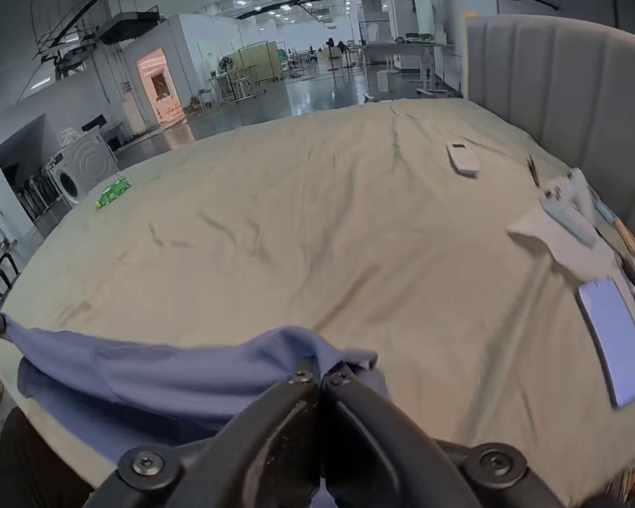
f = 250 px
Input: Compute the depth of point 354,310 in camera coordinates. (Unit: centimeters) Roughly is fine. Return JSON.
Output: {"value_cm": 26}
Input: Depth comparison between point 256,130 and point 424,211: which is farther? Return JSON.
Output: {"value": "point 256,130"}
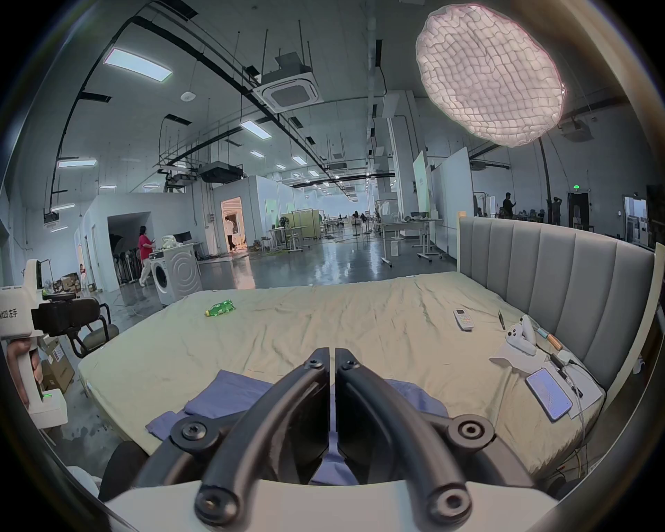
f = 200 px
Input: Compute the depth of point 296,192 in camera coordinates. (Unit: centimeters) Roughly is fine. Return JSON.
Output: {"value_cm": 765}
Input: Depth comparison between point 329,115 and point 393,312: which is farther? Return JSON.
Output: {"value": "point 329,115"}
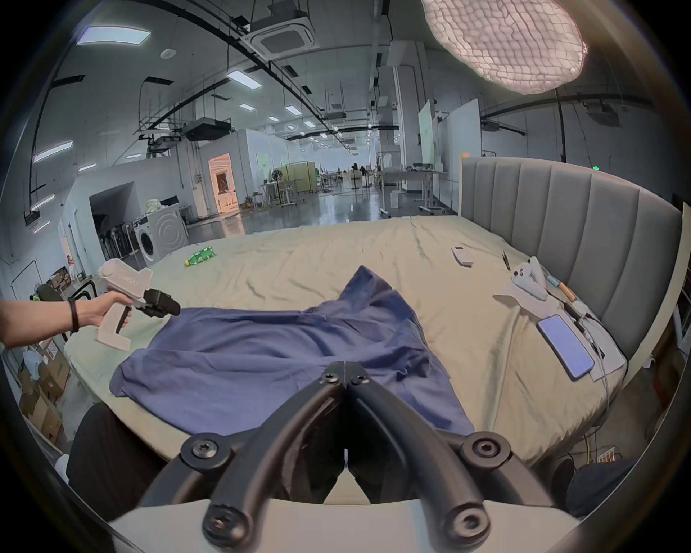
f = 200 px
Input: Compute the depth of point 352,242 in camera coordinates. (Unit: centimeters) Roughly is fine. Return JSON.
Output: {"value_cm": 81}
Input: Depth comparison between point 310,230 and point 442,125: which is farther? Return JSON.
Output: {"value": "point 442,125"}
